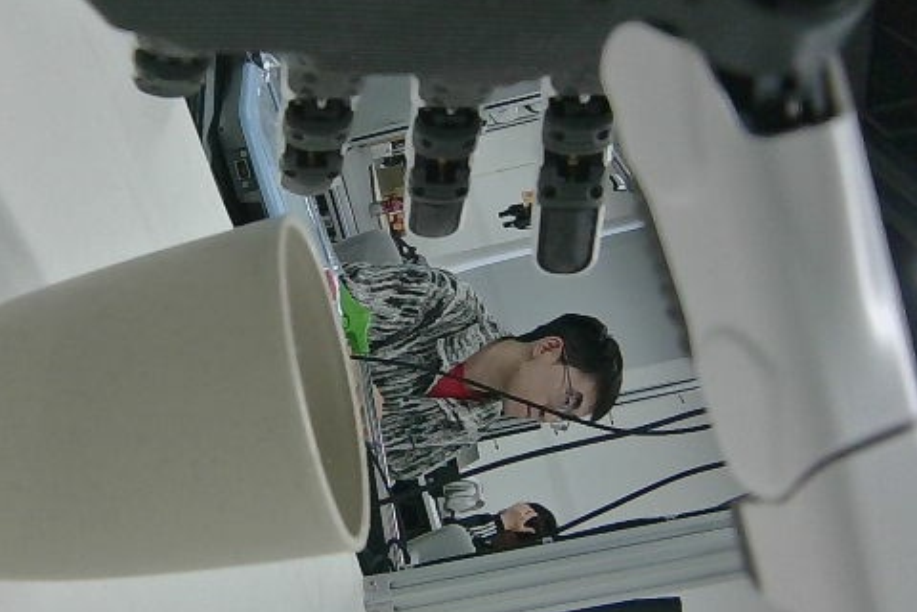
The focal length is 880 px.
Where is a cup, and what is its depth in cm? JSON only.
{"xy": [146, 417], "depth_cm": 17.0}
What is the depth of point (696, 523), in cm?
77.0
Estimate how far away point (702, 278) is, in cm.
8.2
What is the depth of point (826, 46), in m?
0.070
